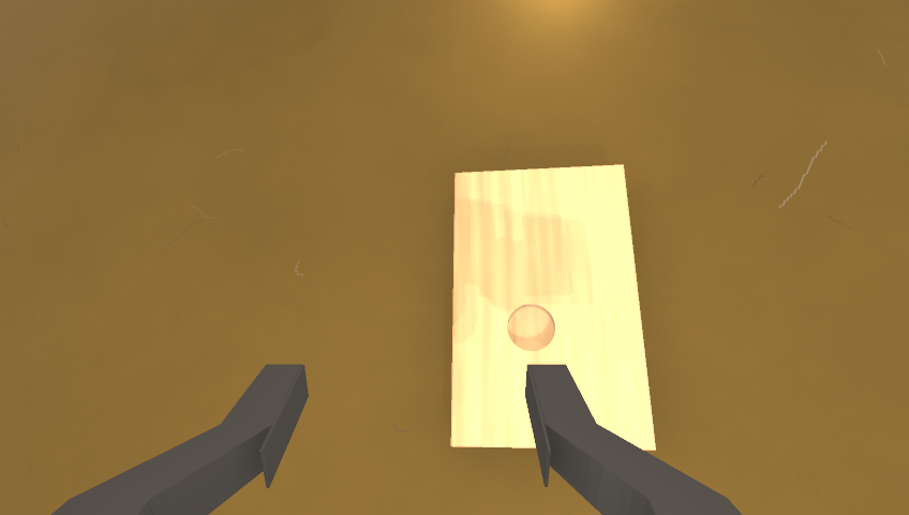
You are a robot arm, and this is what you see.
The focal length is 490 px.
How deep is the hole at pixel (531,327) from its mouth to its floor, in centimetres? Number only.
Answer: 0.5
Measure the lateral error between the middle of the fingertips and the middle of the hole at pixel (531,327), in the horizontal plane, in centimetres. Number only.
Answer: 3.9
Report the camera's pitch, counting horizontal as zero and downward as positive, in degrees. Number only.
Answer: 69
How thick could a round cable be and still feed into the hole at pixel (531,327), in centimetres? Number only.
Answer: 1.6
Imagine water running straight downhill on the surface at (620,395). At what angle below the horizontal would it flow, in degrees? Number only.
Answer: 0
